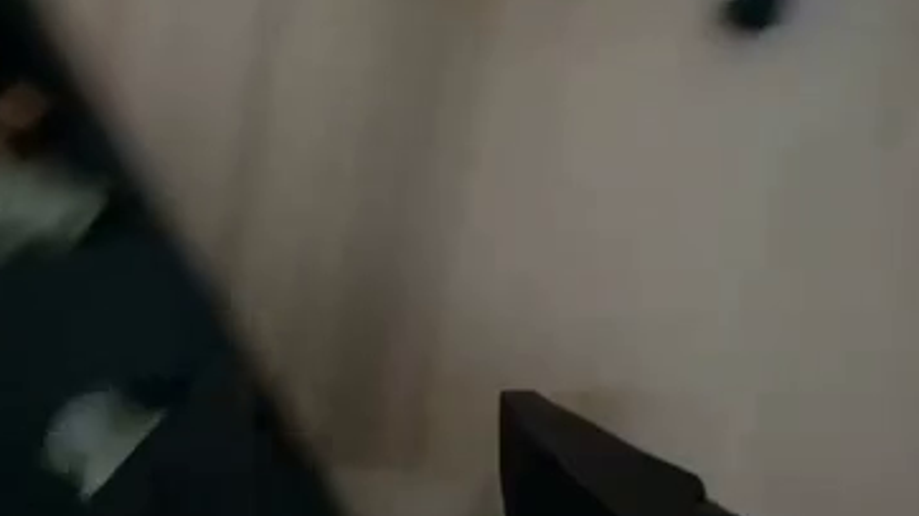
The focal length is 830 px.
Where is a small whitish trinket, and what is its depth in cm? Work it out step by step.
Pixel: (102, 428)
Edge pixels: (59, 472), (126, 399)
Apparent span = sqrt((126 - 59)^2 + (472 - 399)^2) = 99 px
Physical span ≈ 2.3 cm
Depth = focal length * physical span / apparent span = 830 * 2.3 / 99 = 19.3 cm
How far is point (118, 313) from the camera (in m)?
0.186
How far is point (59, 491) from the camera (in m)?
0.185
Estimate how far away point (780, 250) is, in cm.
18.6
